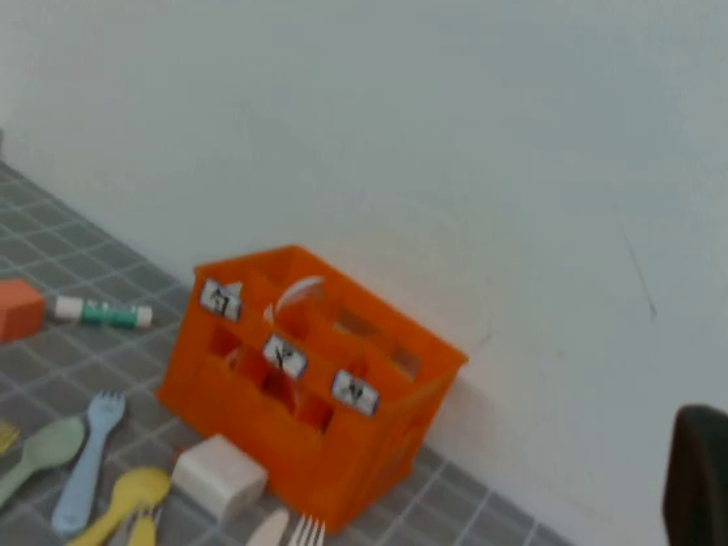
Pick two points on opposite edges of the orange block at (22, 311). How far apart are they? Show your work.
Physical size ≈ 4.5 cm
Endpoints: (22, 280), (22, 336)
Size in pixels = 336 - 280 = 56 px
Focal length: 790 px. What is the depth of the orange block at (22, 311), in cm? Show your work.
Depth = focal length · physical size / size in pixels = 790 · 4.5 / 56 = 63.5 cm
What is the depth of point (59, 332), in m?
0.66
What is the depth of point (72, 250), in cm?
77.6
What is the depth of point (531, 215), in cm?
66.3
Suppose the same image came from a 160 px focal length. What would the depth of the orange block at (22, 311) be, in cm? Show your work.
Depth = focal length · physical size / size in pixels = 160 · 4.5 / 56 = 12.9 cm
